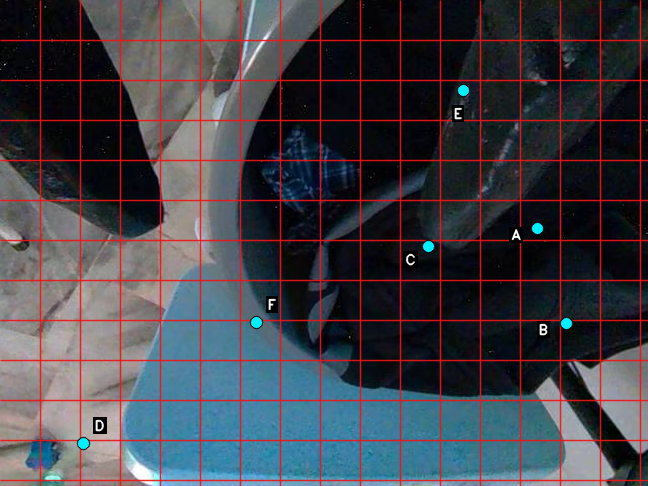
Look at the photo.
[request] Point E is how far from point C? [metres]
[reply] 0.164 metres.
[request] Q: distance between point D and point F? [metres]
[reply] 1.272 metres.
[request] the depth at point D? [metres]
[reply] 1.197 metres.
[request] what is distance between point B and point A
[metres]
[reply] 0.075 metres.
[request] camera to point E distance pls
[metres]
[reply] 0.078 metres.
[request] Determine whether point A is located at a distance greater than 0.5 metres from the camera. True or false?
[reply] False.
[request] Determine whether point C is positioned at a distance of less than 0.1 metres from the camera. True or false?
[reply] False.
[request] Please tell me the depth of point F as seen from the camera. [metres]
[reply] 0.253 metres.
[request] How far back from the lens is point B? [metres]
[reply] 0.268 metres.
